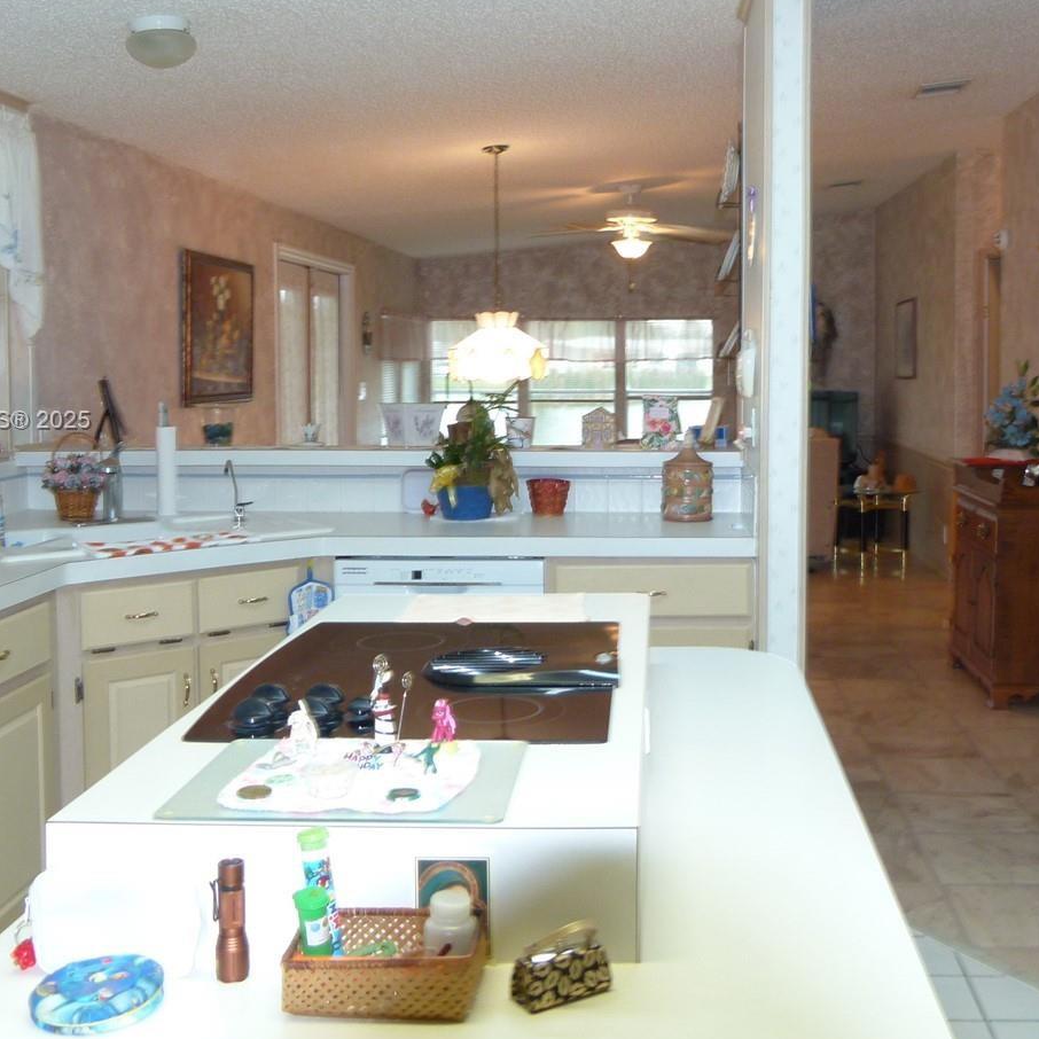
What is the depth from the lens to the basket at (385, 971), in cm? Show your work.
Edges: (282, 958), (485, 967)
Real span parallel to the image plane ≈ 20.9 cm
Span in pixels = √((485 − 282)² + (967 − 958)²) = 203 px
Focal length ≈ 1320 px
Depth = focal length × real span ÷ span in pixels = 1320 × 20.9 ÷ 203 = 135.9 cm
